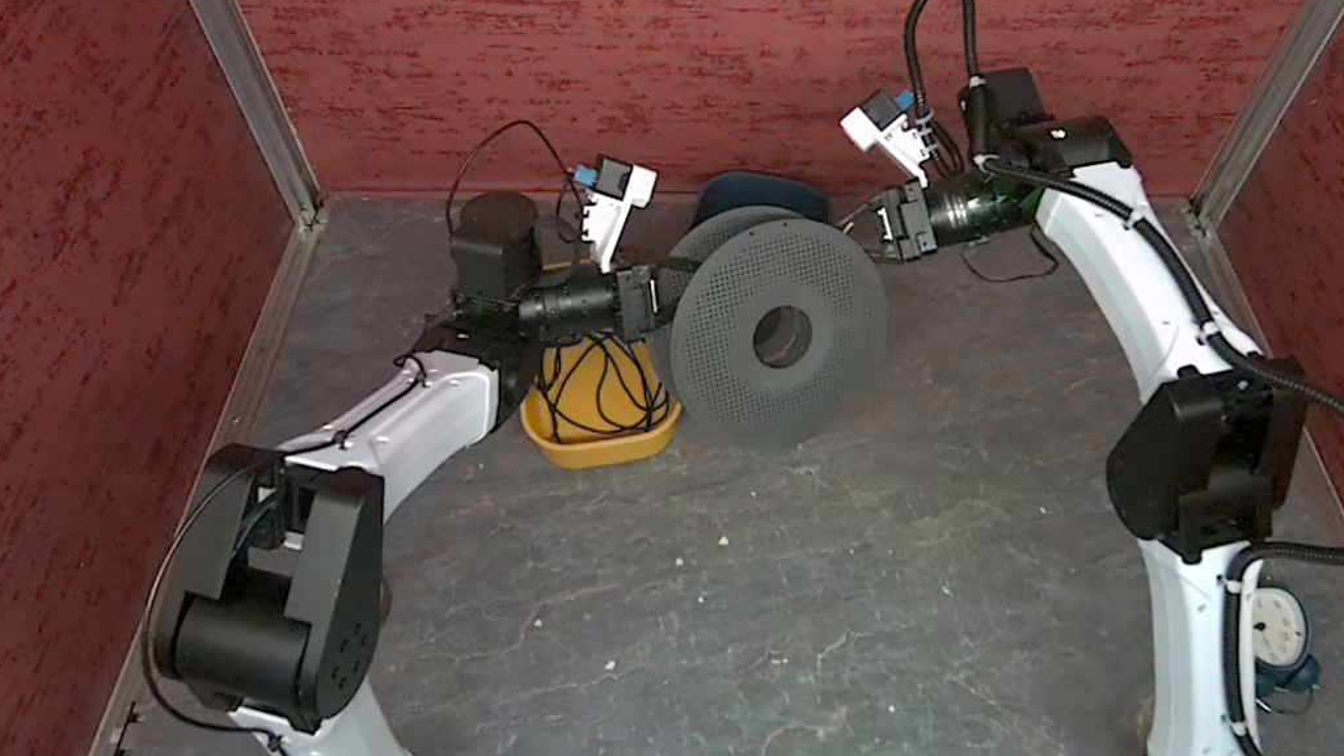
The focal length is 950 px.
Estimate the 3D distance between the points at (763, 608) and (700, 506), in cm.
12.1
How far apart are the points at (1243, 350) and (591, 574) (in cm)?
60.7
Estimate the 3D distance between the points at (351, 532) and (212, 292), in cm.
71.6
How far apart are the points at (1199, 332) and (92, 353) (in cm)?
90.7
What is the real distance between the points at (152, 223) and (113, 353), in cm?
14.1
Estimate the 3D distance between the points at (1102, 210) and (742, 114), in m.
0.578
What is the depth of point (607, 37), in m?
1.078
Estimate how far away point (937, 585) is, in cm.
91.6
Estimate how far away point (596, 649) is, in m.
0.876
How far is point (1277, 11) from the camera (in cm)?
105.0
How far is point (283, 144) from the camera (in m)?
1.185
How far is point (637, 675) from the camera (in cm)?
86.3
